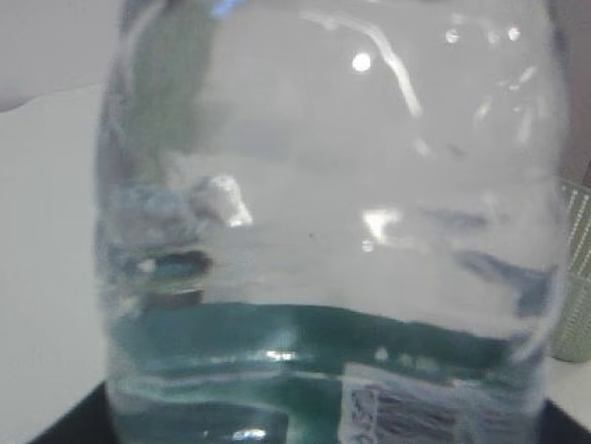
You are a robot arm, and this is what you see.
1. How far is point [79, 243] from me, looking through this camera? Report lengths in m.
Approx. 0.639m.
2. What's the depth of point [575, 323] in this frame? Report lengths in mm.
Approx. 527mm.
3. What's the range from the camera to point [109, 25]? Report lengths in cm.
Approx. 94.8cm.
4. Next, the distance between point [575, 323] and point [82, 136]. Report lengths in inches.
Approx. 24.5in.
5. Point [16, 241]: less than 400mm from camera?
No.
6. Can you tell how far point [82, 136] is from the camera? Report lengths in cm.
Approx. 84.3cm.
